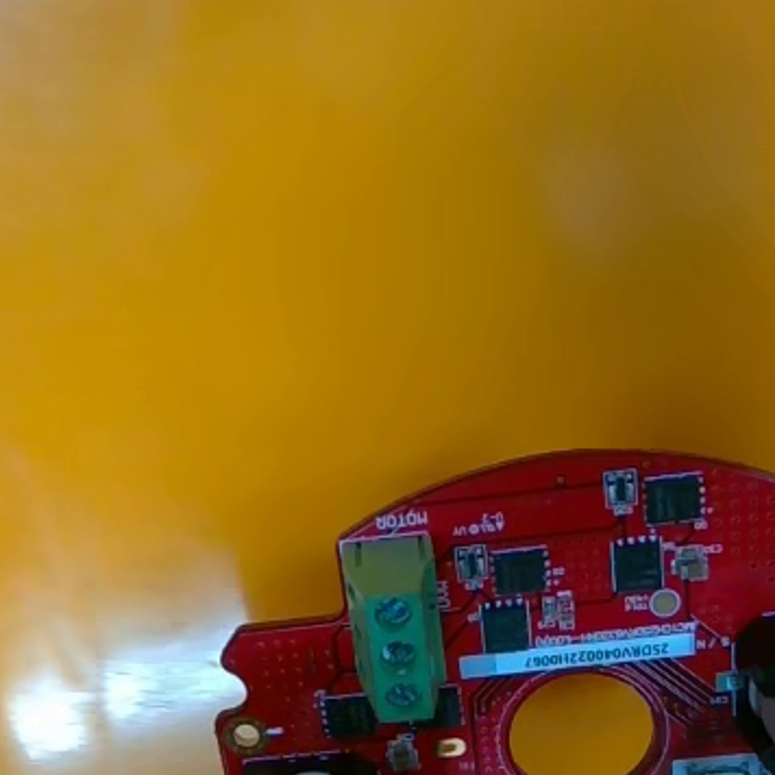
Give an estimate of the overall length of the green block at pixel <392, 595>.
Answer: 0.024 meters
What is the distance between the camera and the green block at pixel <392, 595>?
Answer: 0.100 meters
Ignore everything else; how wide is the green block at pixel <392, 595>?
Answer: 0.010 meters
